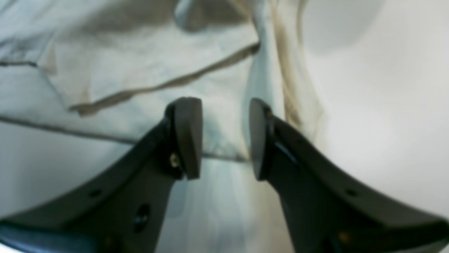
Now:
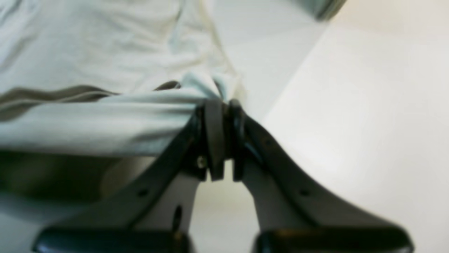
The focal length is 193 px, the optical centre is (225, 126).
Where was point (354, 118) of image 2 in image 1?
out of view
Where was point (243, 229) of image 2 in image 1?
[361, 151]
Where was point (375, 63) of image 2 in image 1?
out of view
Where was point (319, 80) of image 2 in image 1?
out of view
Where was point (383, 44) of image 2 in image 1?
out of view
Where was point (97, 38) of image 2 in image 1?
out of view
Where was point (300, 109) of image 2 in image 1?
out of view
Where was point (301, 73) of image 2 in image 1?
out of view
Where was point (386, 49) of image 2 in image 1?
out of view
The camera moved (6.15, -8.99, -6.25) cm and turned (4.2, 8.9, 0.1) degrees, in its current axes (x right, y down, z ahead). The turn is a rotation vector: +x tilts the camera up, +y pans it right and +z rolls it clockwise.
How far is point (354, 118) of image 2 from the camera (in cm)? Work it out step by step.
In image 1: out of view, so can't triangulate
Depth ≈ 26.8 cm
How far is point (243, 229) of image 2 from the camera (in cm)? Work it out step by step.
In image 1: (361, 151)
Lens distortion: small
Corrected for the turn = (361, 151) rotated by (-4.2, -8.9, -0.1) degrees = (322, 162)
Disparity in x = 322 − 243 = 79 px
Pixels from centre = 322 − 225 = 97 px
Depth = (focal length × move right − pixels from centre × move ahead) ÷ disparity = (193 × 6.15 − 97 × (-6.25)) ÷ 79 = (1186.95 − (-606.25)) ÷ 79 = 1793.2 ÷ 79 = 22.7 cm
